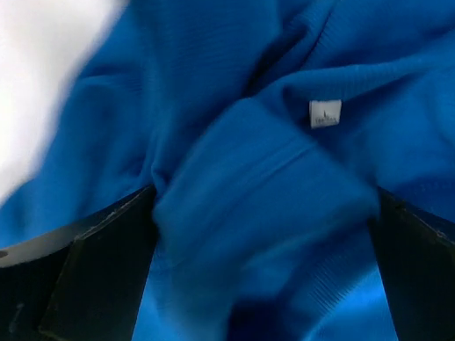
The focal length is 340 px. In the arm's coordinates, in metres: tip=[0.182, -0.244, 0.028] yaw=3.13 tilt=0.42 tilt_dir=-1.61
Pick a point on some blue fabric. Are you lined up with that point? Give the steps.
Blue fabric: at (187, 105)
Spot straight below the gripper: (265, 196)
Error right in the picture ≈ -0.027 m
Error up in the picture ≈ 0.046 m
Picture right, in the arm's axes = (cos(yaw), sin(yaw)) = (cos(3.13), sin(3.13)) = (-1.000, 0.012)
Picture up, in the arm's axes = (-sin(yaw), cos(yaw)) = (-0.012, -1.000)
Move = error right × picture right + error up × picture up = -0.027 × (-1.000, 0.012) + 0.046 × (-0.012, -1.000) = (0.026, -0.046) m
New position = tip + move = (0.182, -0.244) + (0.026, -0.046) = (0.208, -0.290) m
Distance to move = √(0.026² + (-0.046)²) = 0.053 m
Lined up (within 0.02 m)? 0.053 ≥ 0.02, so no
